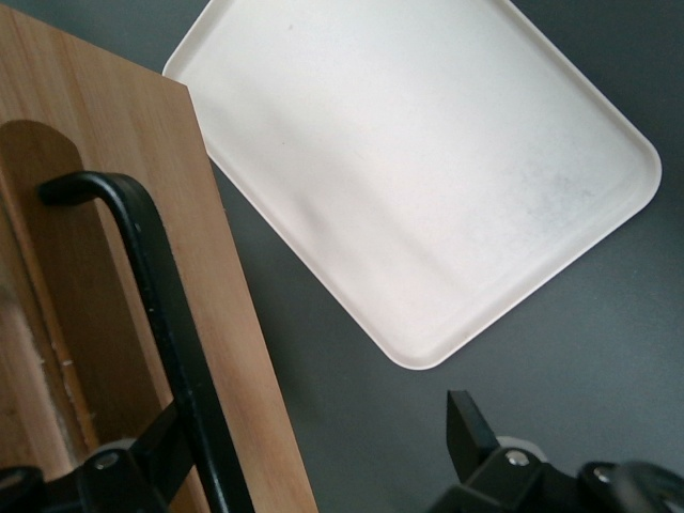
The handle bar at pixel (x=171, y=321) and the spot at (x=330, y=286) are 11 inches apart.
From the viewpoint of this photo, the handle bar at pixel (x=171, y=321) is 5 inches away.
Measured point to point, the spot at (x=78, y=192) and the spot at (x=439, y=430) are 14 inches apart.
